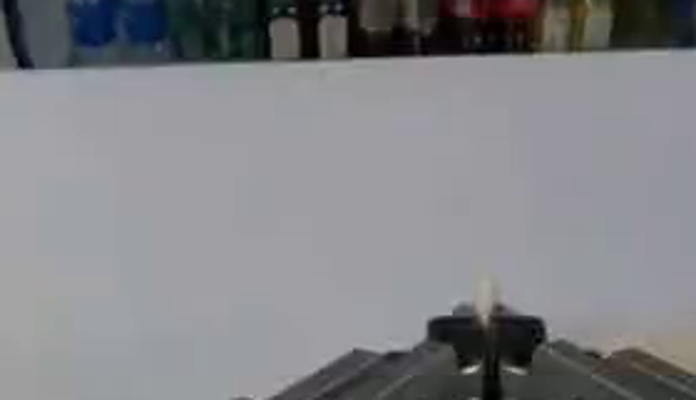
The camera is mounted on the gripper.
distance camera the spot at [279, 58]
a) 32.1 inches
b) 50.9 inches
b) 50.9 inches
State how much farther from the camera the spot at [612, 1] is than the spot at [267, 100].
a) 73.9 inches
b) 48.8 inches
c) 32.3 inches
c) 32.3 inches
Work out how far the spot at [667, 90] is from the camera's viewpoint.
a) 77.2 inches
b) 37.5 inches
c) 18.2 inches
c) 18.2 inches
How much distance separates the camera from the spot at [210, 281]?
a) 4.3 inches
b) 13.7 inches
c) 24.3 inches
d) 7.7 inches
b) 13.7 inches
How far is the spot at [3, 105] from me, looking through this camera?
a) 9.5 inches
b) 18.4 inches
b) 18.4 inches
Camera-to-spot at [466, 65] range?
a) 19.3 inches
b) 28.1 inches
a) 19.3 inches
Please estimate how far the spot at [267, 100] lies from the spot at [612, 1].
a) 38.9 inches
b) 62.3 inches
a) 38.9 inches
